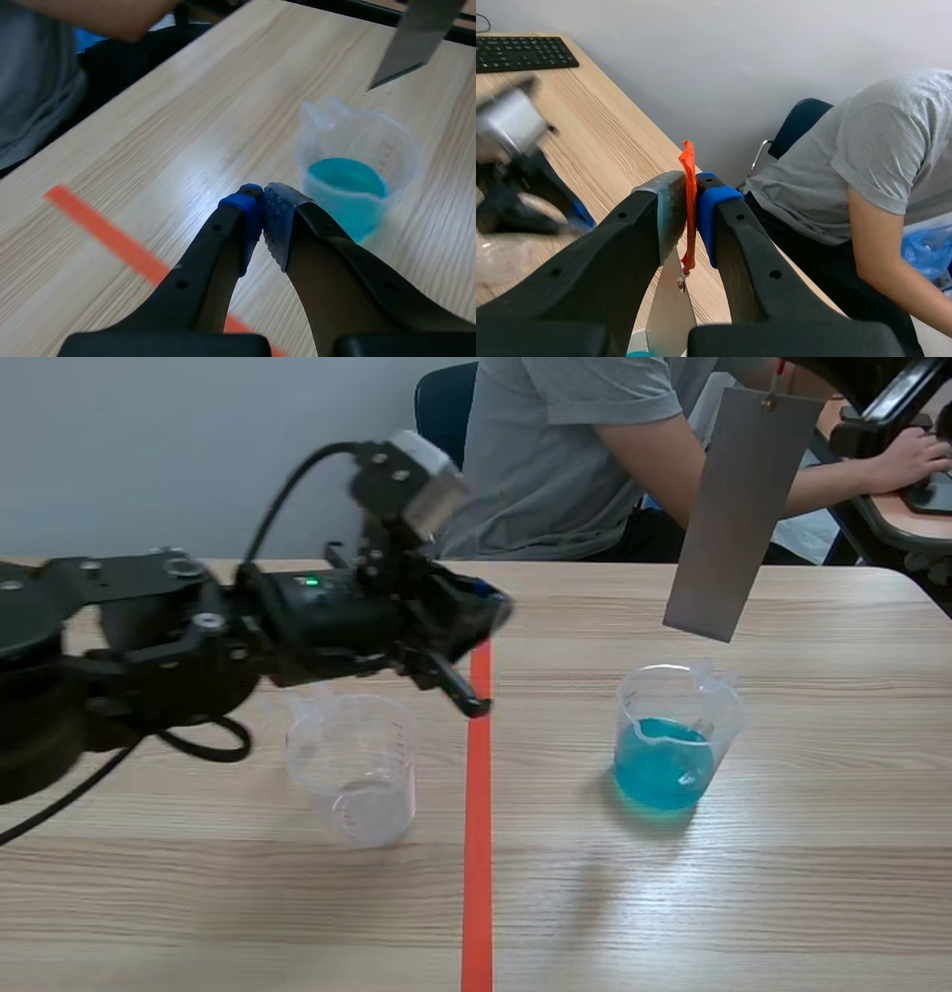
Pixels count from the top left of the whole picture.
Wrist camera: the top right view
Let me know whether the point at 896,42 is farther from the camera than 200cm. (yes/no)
No

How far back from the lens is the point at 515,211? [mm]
235mm

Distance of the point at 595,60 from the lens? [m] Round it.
0.84m

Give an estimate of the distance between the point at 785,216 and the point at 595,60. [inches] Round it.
28in

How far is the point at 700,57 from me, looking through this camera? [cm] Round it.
85cm

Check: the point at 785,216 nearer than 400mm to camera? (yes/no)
No

